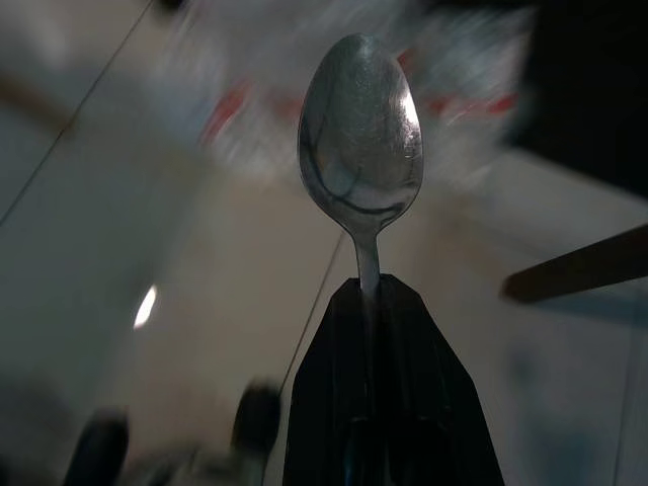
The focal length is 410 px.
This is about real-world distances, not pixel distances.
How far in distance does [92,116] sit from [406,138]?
87.1cm

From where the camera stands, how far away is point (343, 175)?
118mm

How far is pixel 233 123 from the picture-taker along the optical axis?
756 mm

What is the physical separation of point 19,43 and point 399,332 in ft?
3.590

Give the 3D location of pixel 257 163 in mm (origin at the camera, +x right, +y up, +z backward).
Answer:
(-120, 134, -737)

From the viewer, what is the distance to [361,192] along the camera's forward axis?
0.118m

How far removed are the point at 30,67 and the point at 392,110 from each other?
0.997 metres

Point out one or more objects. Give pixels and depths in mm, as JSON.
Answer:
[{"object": "shiny steel spoon", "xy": [359, 133], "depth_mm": 119}]

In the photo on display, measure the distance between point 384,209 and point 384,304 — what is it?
38 mm

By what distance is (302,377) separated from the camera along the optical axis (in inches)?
2.81

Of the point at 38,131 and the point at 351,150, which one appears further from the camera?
the point at 38,131

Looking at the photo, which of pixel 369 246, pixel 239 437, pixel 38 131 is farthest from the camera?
pixel 38 131

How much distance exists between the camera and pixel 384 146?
12.0 centimetres

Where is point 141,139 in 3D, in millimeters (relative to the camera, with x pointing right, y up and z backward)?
(-353, 191, -789)

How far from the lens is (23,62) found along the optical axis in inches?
33.07

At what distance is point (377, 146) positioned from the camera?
0.120 m

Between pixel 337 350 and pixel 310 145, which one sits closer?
pixel 337 350

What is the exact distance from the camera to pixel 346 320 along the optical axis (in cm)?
8.2
